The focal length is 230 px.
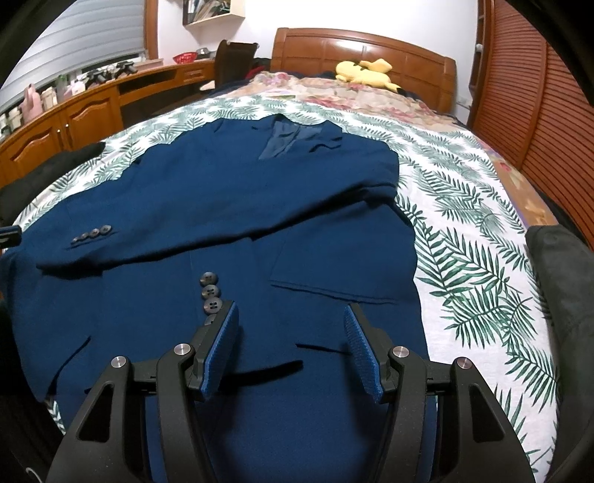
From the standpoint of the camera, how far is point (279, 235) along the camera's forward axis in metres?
0.21

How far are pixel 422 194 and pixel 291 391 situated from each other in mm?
329

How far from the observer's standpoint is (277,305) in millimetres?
152

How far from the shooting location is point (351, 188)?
0.754 feet

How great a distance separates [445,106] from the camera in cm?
118.1

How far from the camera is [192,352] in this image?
71 millimetres

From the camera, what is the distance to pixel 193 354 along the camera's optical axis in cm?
7.0

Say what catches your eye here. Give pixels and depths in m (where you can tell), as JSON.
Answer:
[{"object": "yellow plush toy", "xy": [366, 73], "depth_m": 1.163}, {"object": "wooden headboard", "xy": [364, 48]}, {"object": "wooden desk", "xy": [74, 115]}]

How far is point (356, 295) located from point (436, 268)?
115 mm

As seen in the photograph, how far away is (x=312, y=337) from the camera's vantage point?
0.14 metres

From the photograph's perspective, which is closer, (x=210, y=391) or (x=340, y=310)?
(x=210, y=391)

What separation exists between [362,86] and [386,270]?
1.50 metres

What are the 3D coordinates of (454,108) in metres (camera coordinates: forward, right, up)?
(1.214, 1.312, 1.106)

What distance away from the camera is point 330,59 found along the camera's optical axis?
1278 mm

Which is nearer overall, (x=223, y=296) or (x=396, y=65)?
(x=223, y=296)

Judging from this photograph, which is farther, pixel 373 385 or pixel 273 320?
pixel 273 320

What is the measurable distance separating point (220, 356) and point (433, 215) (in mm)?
310

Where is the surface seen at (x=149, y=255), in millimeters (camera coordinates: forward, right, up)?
(176, -124, -7)
